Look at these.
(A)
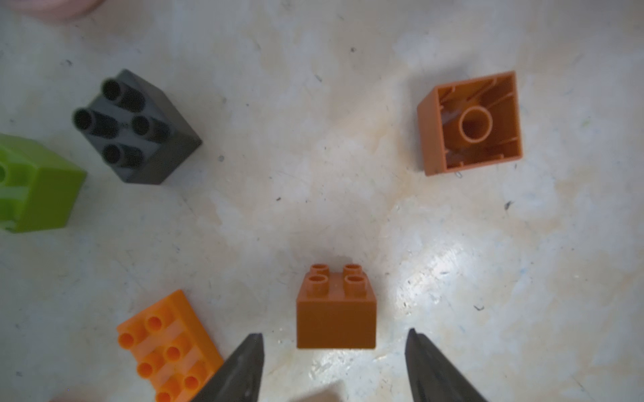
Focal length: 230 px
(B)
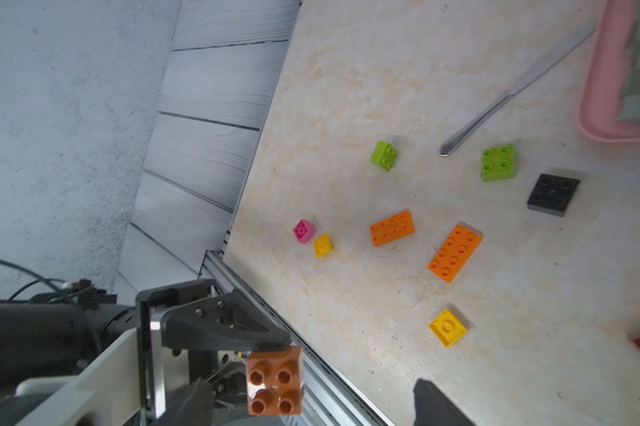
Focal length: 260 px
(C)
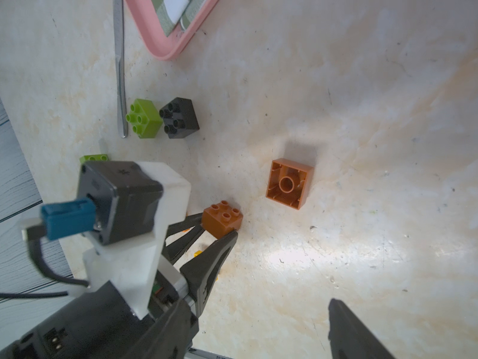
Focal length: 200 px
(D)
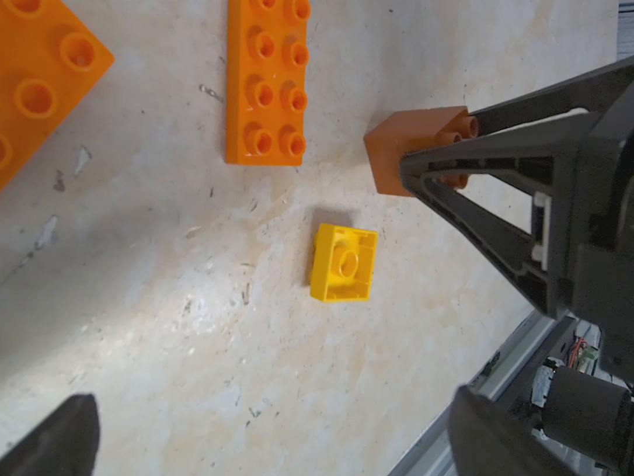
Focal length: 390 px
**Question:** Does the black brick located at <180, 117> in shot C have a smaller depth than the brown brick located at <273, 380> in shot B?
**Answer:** No.

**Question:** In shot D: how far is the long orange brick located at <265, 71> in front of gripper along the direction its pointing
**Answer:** Approx. 8.5 cm.

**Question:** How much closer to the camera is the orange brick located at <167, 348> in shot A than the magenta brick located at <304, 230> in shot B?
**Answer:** 38.2 cm.

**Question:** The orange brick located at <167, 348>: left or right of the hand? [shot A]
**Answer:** Left.

